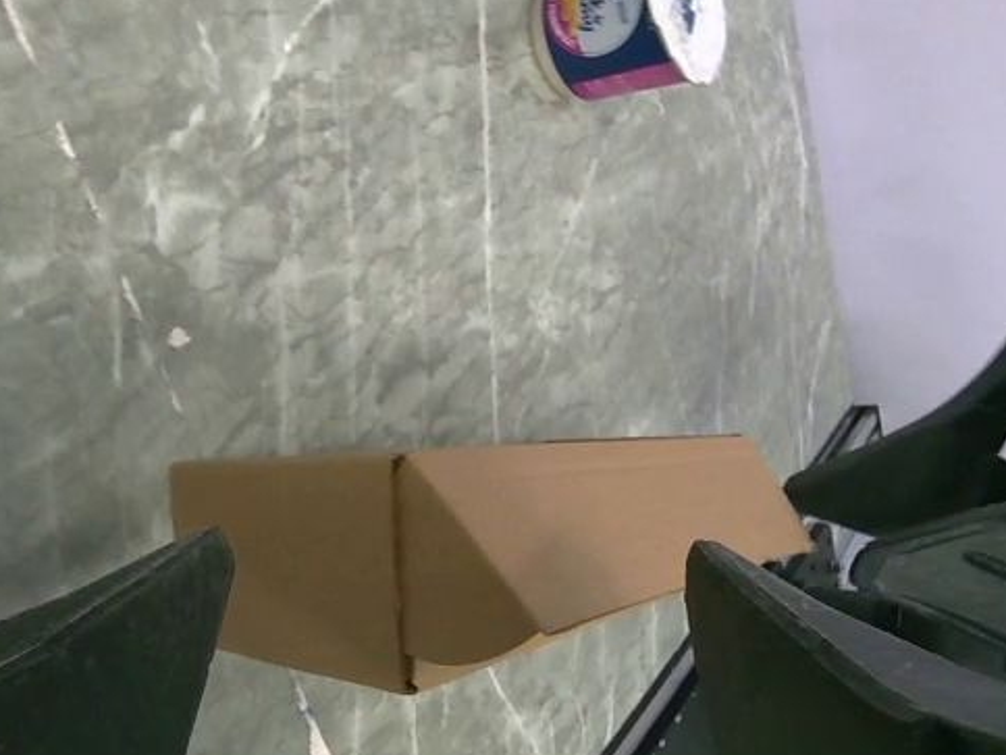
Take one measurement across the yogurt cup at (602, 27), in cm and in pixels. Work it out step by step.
Actual size ≈ 8.6 cm
Edge pixels: (531, 27), (724, 27)
Size in the image = 724 - 531 = 193 px
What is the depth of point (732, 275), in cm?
52.3
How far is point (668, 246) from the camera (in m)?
0.456
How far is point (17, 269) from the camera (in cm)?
19.9
